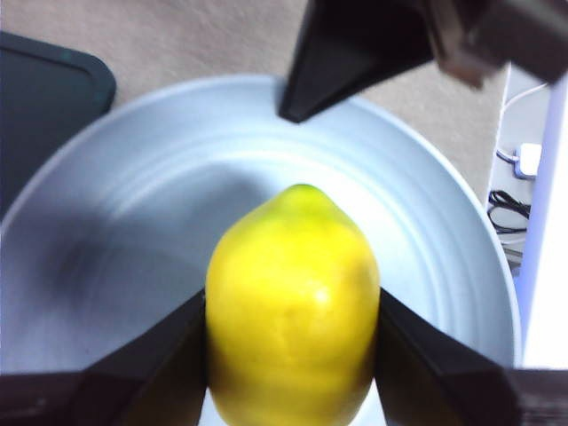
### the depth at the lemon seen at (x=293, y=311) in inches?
The camera is 3.9 inches from the lemon seen at (x=293, y=311).

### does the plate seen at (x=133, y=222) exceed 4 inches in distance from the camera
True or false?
true

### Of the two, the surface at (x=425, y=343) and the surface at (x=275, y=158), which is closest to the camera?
The surface at (x=425, y=343), by the look of it.

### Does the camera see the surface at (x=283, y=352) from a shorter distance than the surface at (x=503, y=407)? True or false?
false

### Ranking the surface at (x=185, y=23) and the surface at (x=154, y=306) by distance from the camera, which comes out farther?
My answer is the surface at (x=185, y=23).

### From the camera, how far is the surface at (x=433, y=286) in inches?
Looks like 7.5 inches.

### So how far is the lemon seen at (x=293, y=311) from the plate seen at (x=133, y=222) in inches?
Around 5.0 inches, point to point.

